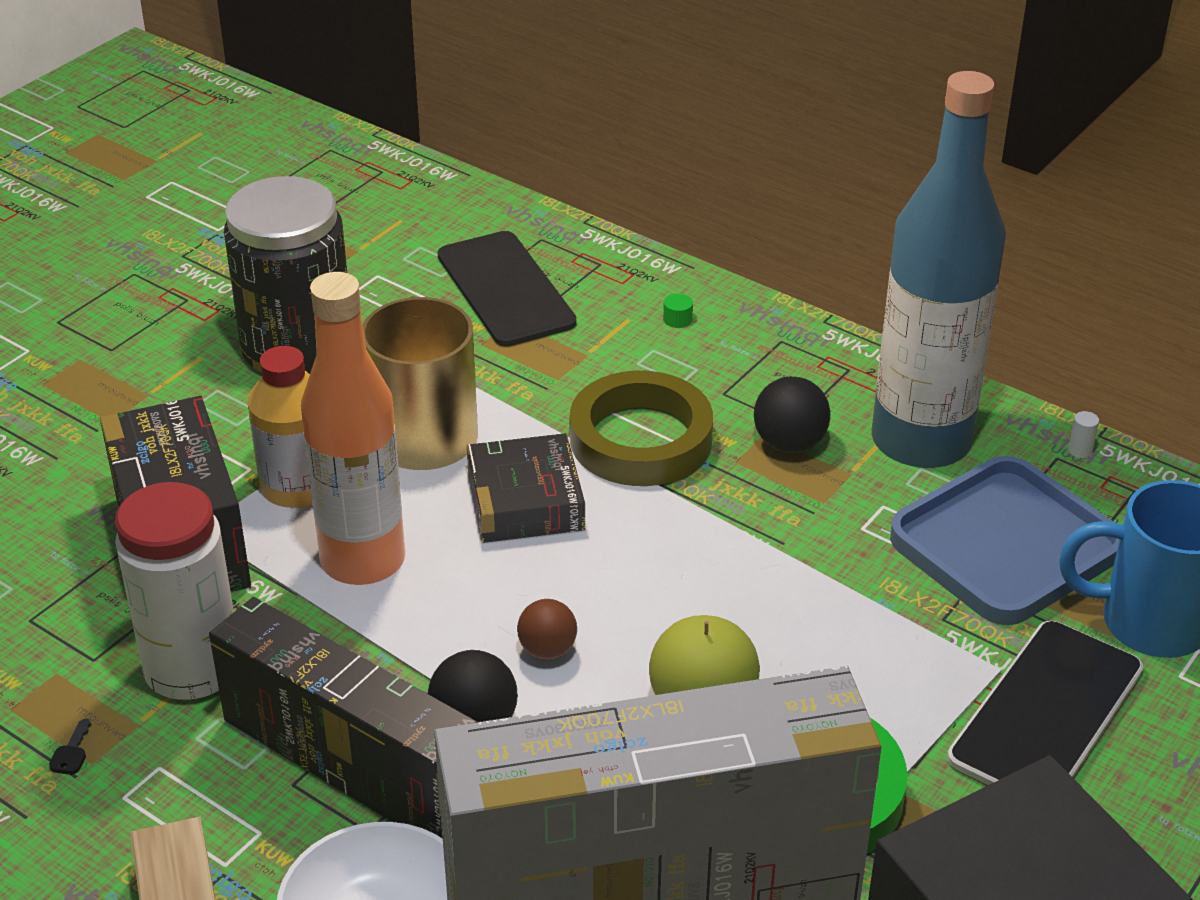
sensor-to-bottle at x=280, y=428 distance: 1.38 metres.
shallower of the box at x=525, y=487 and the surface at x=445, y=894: The surface at x=445, y=894.
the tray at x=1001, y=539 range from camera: 1.40 metres.
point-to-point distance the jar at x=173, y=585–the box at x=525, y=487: 0.29 metres.
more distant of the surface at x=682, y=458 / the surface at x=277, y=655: The surface at x=682, y=458.
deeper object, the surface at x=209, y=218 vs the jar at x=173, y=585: The surface at x=209, y=218.
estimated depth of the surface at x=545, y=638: 1.29 metres.
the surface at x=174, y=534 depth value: 1.20 metres.
